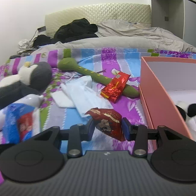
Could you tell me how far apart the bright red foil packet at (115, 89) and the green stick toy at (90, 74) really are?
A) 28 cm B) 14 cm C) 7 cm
B
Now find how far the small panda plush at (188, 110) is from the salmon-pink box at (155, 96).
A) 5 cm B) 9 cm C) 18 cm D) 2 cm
B
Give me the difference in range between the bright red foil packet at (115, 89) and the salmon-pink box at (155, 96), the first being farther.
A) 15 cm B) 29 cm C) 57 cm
A
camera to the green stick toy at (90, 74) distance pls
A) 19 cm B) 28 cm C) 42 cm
C
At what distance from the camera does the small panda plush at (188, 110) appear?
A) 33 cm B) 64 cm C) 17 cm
C
